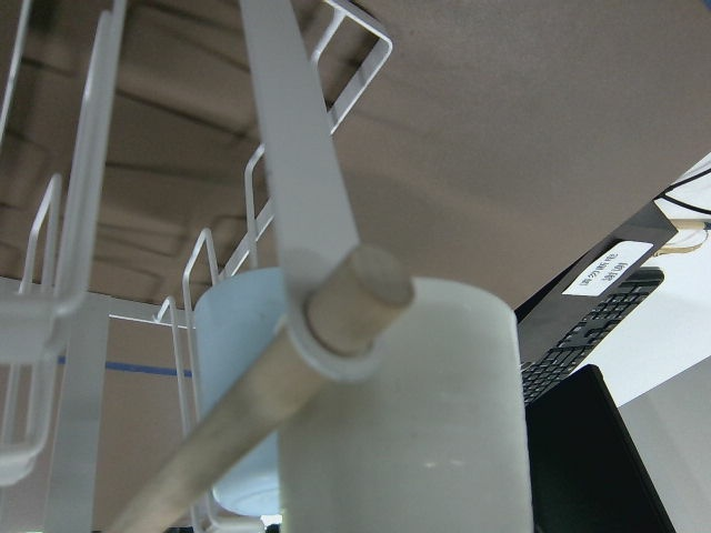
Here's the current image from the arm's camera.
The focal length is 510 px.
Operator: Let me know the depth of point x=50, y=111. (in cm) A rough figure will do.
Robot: 22
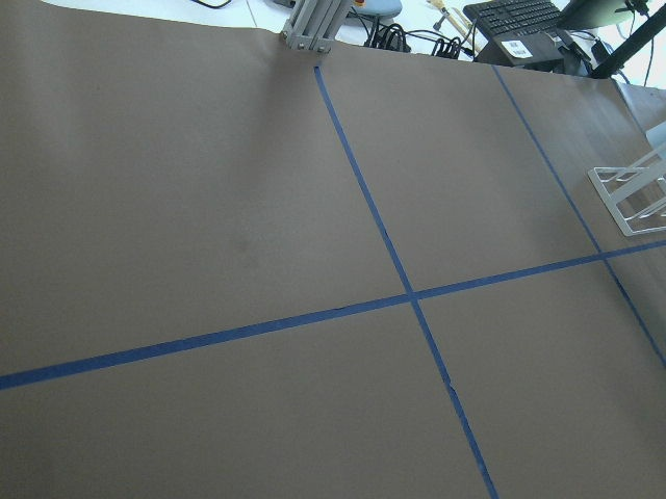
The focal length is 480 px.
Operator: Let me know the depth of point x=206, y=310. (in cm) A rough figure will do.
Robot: 43
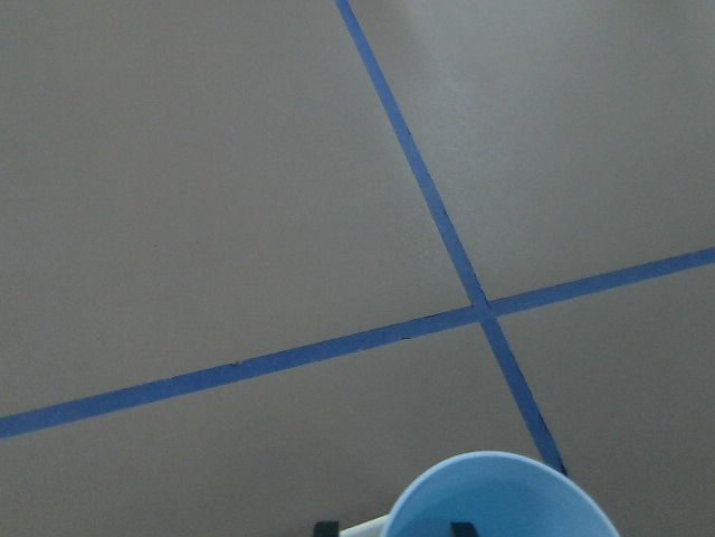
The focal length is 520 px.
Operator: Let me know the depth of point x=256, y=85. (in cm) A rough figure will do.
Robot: 36
